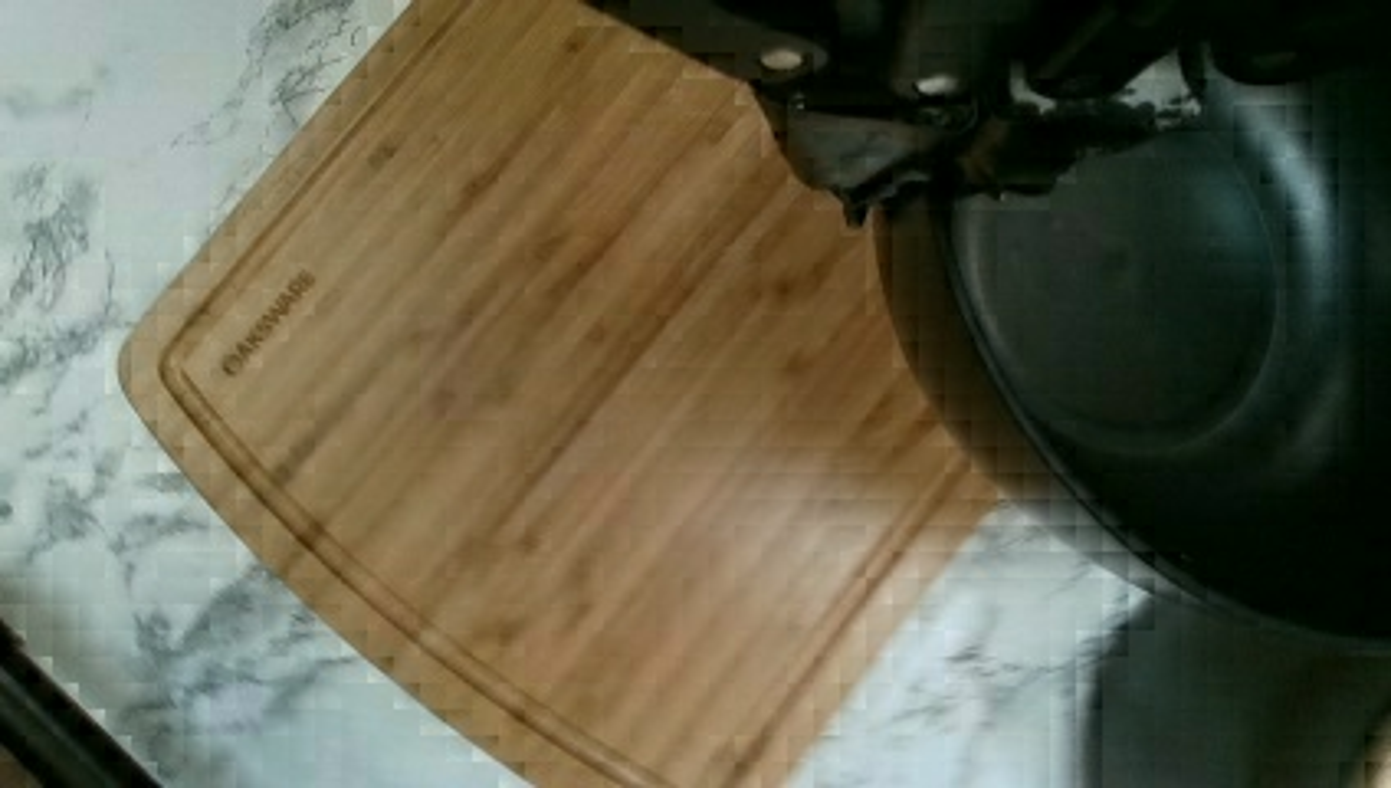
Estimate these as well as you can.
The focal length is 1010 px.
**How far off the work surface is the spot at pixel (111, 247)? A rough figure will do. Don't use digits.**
zero inches

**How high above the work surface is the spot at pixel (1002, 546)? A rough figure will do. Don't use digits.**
zero inches

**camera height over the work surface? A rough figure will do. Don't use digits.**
sixteen inches

